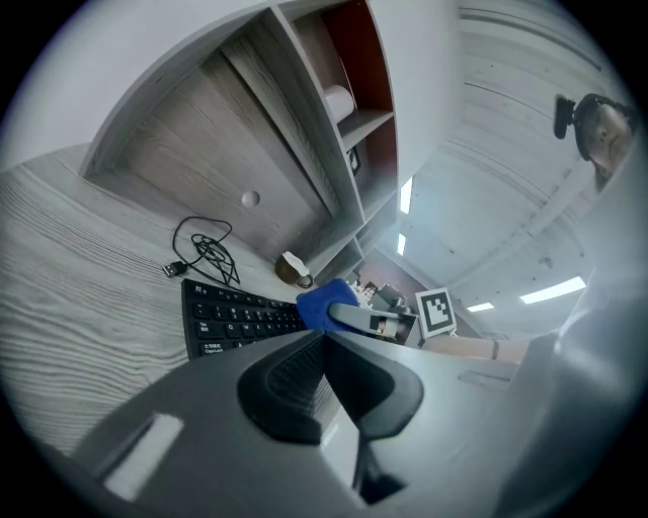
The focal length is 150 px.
Distance (pixel (271,218), the cloth at (326,305)):
0.3 metres
sensor-to-cloth at (326,305) distance:
0.2 metres
pixel (428,261) depth estimate:
3.9 metres
3D distance between pixel (428,261) and pixel (440,272):
0.5 metres
foreground pick, pixel (440,272) vs pixel (429,274):
Pixel (440,272)
